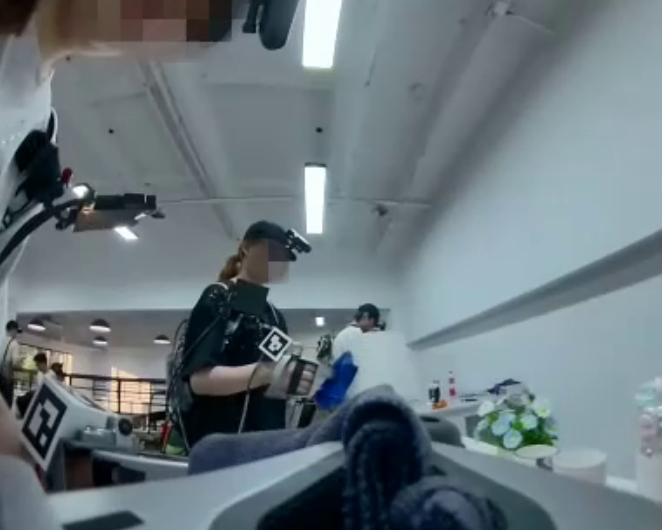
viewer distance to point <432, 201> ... 3255 mm
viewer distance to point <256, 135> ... 2939 mm
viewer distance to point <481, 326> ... 2231 mm
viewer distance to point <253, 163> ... 3308 mm
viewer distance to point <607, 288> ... 985 mm
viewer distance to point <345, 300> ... 4455 mm
